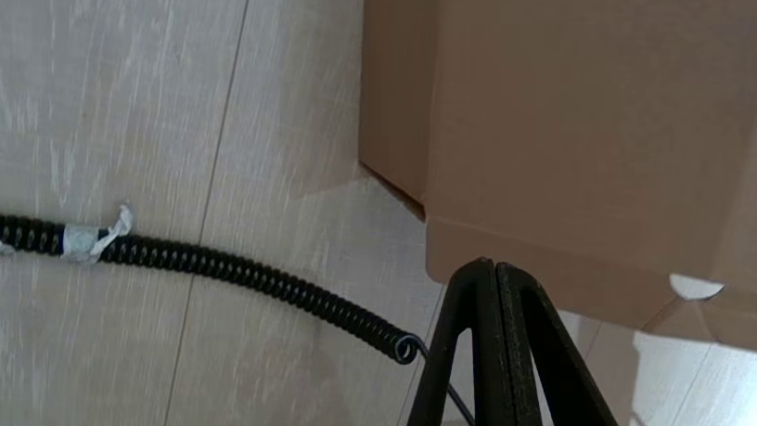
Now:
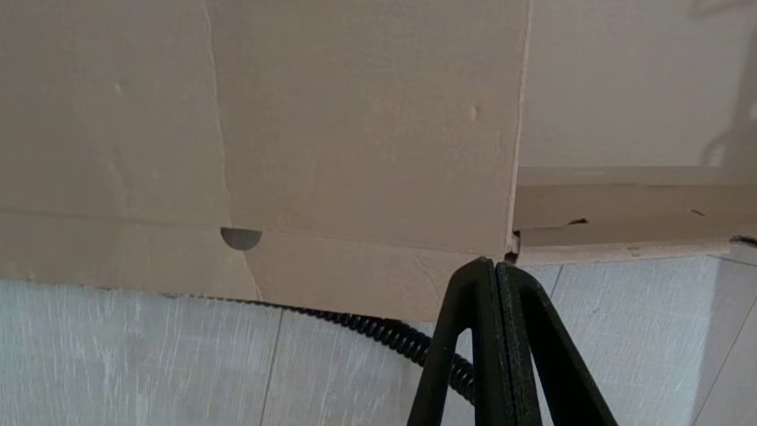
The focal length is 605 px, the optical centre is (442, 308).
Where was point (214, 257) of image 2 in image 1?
moved
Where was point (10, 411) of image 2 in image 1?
out of view
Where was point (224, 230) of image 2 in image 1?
moved
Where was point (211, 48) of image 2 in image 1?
moved
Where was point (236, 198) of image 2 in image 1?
moved
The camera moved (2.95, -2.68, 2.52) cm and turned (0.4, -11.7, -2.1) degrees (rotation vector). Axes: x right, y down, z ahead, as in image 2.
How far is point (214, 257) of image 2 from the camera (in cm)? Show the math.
Same point in image 1: it moved, so can't triangulate
Estimated depth ≈ 36.1 cm
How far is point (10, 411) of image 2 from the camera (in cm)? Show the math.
Same point in image 1: out of view, so can't triangulate
Estimated depth ≈ 44.0 cm
